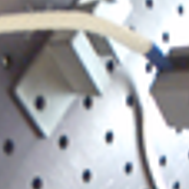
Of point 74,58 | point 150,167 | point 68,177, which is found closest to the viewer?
point 74,58

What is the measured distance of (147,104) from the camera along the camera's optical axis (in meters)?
0.246

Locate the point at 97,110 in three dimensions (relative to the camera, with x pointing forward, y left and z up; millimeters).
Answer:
(223, -2, -8)

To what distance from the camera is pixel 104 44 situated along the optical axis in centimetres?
19.9

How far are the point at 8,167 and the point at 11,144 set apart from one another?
0.034 ft

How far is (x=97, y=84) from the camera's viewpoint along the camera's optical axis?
0.599 feet

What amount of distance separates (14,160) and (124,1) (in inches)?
3.87

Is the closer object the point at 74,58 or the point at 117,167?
the point at 74,58

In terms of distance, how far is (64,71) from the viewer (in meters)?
0.197

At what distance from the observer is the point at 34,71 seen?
190mm

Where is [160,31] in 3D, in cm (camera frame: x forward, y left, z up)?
(25.3, -4.9, 3.5)

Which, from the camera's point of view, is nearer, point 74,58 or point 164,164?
point 74,58

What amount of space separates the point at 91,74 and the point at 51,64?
2.8 cm

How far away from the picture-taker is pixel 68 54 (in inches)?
7.22

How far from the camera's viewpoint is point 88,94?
0.636 ft

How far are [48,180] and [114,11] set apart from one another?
84 mm

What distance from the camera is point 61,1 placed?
204 mm

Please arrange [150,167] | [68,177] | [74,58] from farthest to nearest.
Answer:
[150,167] > [68,177] > [74,58]

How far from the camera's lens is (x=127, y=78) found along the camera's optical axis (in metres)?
0.236

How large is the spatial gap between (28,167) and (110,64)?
74 millimetres

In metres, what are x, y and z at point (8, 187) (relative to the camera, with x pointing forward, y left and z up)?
(0.189, 0.048, -0.039)

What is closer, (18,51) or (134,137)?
(18,51)

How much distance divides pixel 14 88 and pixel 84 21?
0.061 metres
